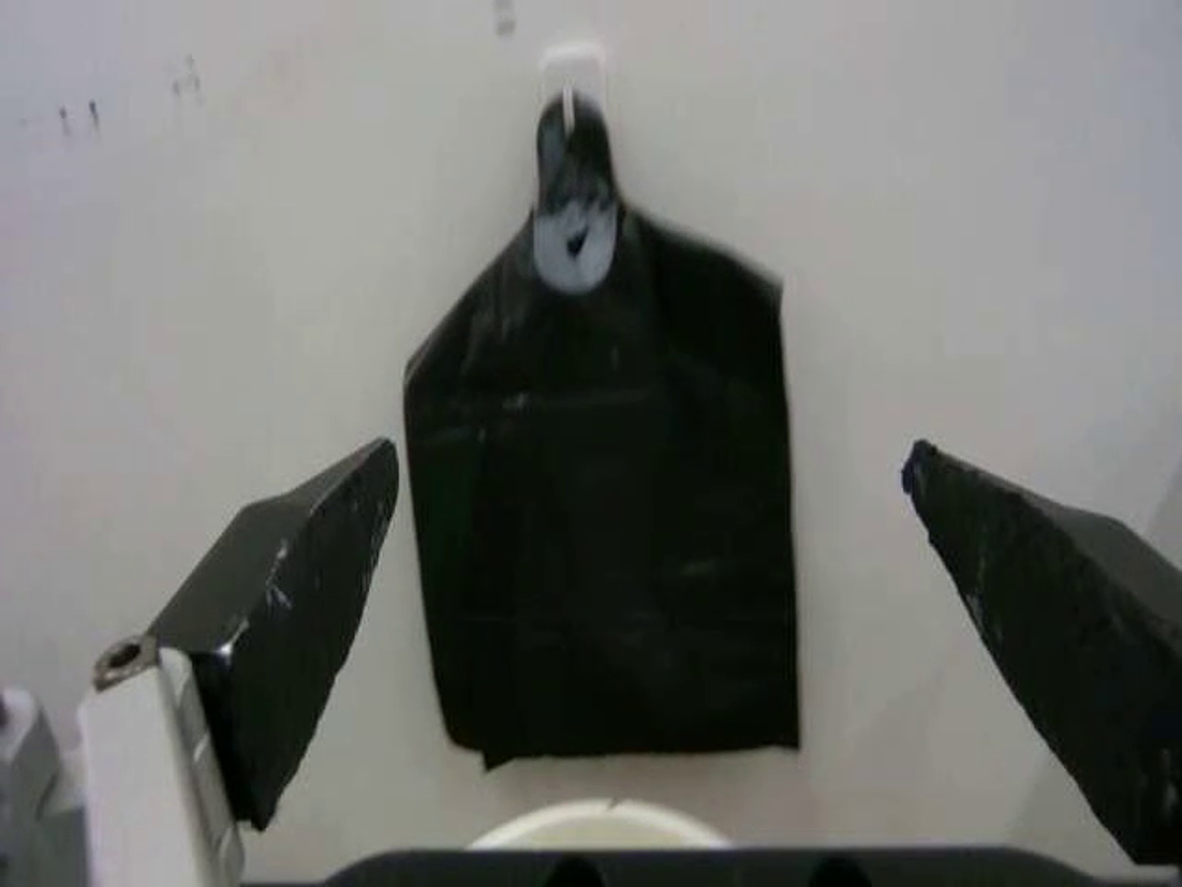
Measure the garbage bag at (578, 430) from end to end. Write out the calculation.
Physical size ≈ 30.4 cm
Endpoints: (406, 442), (788, 416)
Size in the image = sqrt((788 - 406)^2 + (442 - 416)^2) = 383 px
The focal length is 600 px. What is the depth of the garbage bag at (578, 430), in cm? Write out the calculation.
Distance from the camera = focal length * physical size / size in the image = 600 * 30.4 / 383 = 47.6 cm
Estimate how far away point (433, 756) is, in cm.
61.6
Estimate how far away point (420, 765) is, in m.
0.621
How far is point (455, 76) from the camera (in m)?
0.482
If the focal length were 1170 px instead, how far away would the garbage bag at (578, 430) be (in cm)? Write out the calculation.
Distance from the camera = focal length * physical size / size in the image = 1170 * 30.4 / 383 = 92.9 cm
